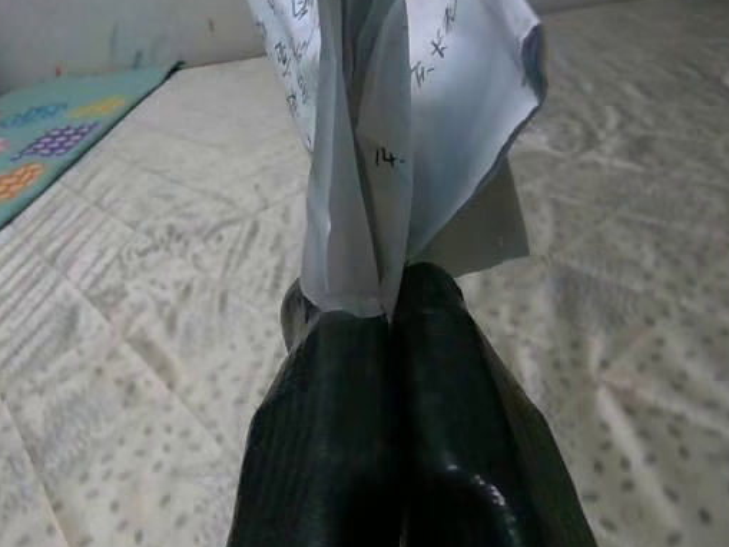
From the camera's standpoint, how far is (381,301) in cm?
7.8

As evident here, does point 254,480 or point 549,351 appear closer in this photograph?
point 254,480

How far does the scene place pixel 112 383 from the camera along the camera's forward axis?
0.424 metres

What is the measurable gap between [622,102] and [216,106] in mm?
631

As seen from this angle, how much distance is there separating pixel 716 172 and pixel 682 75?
11.57 inches

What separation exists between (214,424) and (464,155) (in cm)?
32.8

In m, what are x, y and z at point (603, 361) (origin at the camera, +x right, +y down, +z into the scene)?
(0.152, 0.056, 0.381)

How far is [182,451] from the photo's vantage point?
359mm

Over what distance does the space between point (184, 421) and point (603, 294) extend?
31.1 centimetres

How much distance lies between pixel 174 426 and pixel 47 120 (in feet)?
2.976

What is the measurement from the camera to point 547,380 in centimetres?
37.3

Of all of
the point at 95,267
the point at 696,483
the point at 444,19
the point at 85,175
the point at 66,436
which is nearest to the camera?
the point at 444,19

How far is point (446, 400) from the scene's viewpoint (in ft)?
0.213

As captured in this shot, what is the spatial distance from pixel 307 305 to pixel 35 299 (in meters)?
0.559

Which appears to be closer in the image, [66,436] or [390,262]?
[390,262]

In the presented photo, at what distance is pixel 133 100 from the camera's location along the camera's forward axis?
1.083 m

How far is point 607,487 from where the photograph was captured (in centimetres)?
30.7

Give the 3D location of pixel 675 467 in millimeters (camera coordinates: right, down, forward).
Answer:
(160, 100, 313)

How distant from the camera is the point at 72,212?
708 millimetres

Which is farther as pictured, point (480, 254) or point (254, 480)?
point (480, 254)

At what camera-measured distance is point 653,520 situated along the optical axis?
0.291 meters

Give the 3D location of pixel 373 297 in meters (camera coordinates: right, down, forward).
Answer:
(0.001, 0.003, 0.077)

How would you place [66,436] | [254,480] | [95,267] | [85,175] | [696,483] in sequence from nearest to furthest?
[254,480], [696,483], [66,436], [95,267], [85,175]
